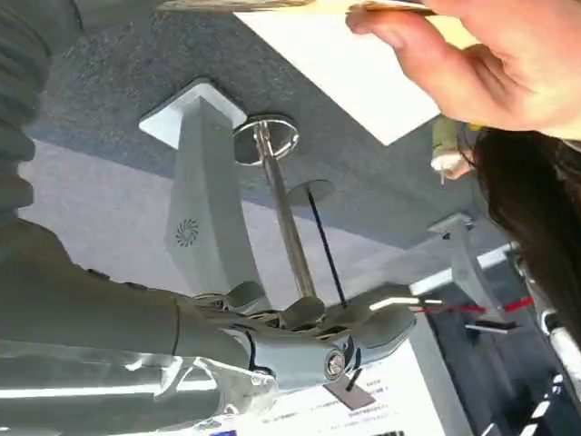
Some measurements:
which is nearer, the spot at pixel (235,121) or the spot at pixel (195,68) -> the spot at pixel (195,68)
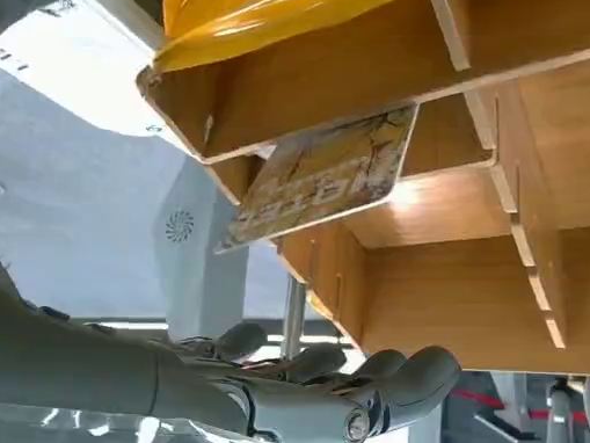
which is nearer, the card located at (322,178) or the spot at pixel (539,184) -> the card located at (322,178)
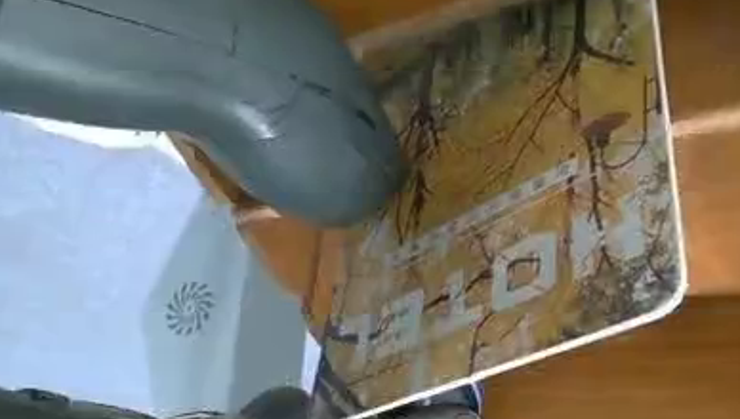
which is nearer, the spot at pixel (616,385) or the spot at pixel (700,189) -> the spot at pixel (700,189)
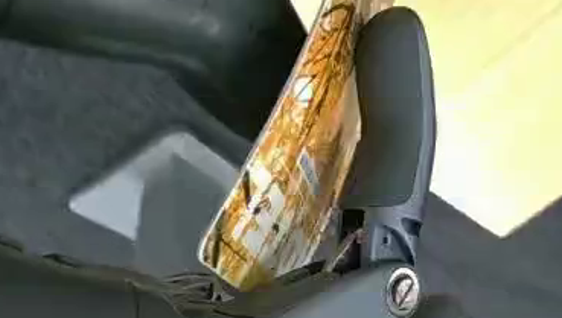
which is nearer, the spot at pixel (491,163) or the spot at pixel (34,189) -> the spot at pixel (491,163)
